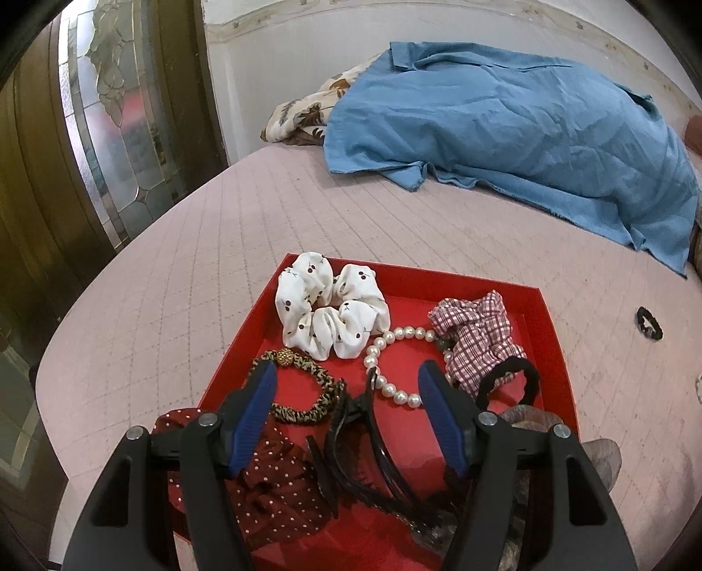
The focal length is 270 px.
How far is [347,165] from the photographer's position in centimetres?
44.5

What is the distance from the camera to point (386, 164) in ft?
1.53

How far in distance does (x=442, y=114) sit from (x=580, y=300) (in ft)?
1.32

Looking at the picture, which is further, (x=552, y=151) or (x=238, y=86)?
(x=238, y=86)

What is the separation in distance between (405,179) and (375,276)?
0.27 meters

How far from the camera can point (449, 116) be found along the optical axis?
40.2 centimetres

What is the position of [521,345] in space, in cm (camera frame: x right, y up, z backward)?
(15.0, -4.4, -19.8)

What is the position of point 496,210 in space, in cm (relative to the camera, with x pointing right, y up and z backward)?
(24.4, 14.0, -38.2)

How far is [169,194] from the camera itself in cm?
74.5

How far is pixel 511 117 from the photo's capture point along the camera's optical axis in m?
0.36

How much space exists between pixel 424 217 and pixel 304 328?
25.6cm

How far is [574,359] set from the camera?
0.597 ft

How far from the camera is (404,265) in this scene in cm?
28.1

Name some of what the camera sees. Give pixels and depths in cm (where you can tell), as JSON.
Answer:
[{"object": "dark red dotted scrunchie", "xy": [272, 479], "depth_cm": 10.4}, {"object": "red tray", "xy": [544, 334], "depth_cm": 17.8}, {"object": "floral fabric", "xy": [303, 114], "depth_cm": 54.1}, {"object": "white cherry-print scrunchie", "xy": [331, 314], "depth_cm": 19.2}, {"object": "pearl bracelet", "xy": [395, 365]}, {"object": "plaid scrunchie", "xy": [476, 334], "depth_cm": 16.9}]

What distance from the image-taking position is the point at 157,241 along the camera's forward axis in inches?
14.42

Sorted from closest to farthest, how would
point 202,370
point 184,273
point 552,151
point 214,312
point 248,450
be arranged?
point 248,450 → point 202,370 → point 214,312 → point 184,273 → point 552,151

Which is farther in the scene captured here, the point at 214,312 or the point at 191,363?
the point at 214,312

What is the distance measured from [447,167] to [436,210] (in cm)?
16.3
